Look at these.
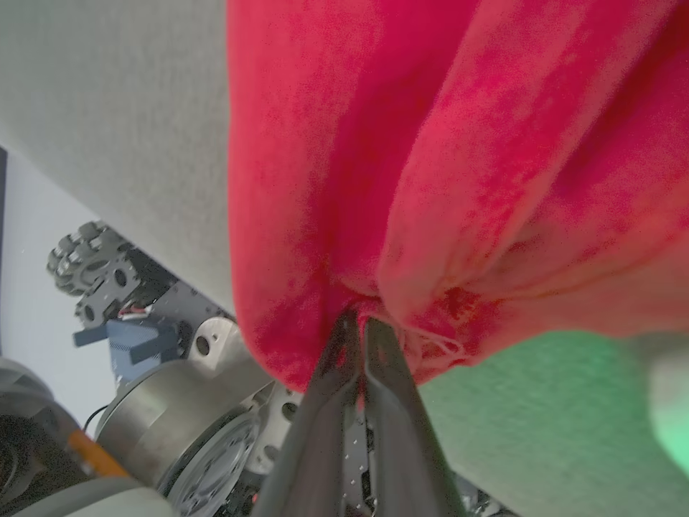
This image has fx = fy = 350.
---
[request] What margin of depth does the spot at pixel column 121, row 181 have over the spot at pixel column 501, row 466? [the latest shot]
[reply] 4.7 cm
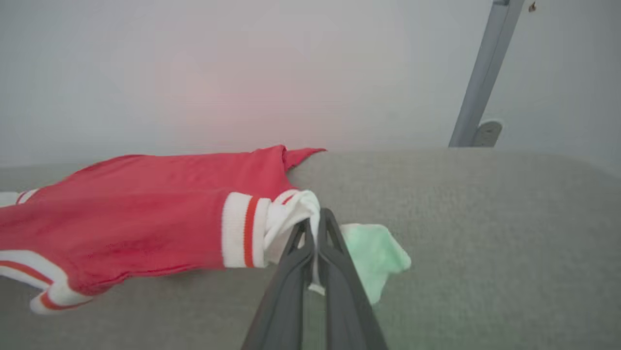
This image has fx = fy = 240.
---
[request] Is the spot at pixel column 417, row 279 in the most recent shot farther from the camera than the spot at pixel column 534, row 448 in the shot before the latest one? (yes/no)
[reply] yes
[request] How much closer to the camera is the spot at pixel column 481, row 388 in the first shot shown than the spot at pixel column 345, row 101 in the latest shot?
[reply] 26.6 cm
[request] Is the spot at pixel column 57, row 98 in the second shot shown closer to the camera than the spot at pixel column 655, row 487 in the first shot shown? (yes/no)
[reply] no
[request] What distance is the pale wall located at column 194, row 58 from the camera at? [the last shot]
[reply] 33.5 cm
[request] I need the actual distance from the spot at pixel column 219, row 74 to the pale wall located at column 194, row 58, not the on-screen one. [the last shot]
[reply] 3.8 cm
